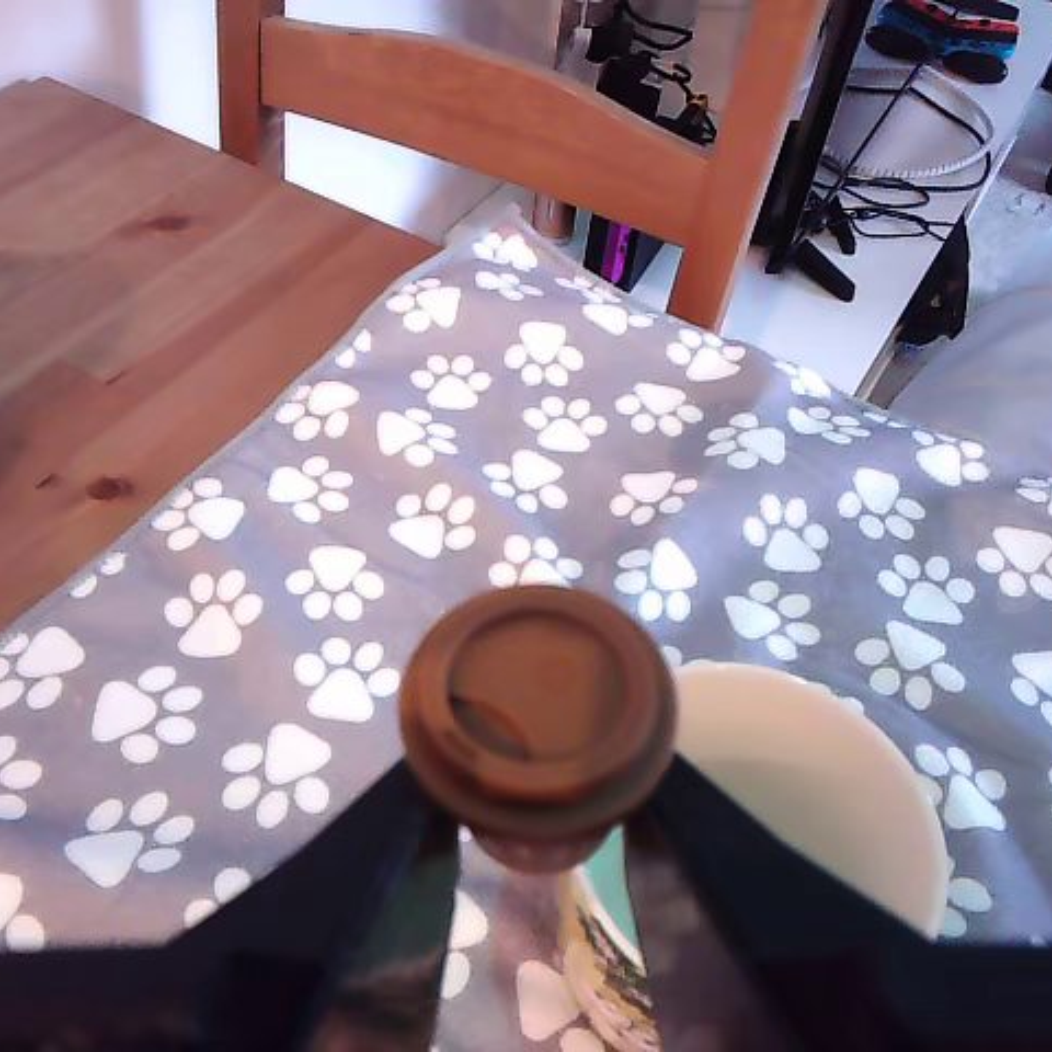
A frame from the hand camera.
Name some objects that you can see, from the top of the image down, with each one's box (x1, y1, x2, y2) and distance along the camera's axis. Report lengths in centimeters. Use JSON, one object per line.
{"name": "wooden chair", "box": [217, 0, 824, 329], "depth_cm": 54.0}
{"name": "black cable", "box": [807, 83, 993, 241], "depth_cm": 109.0}

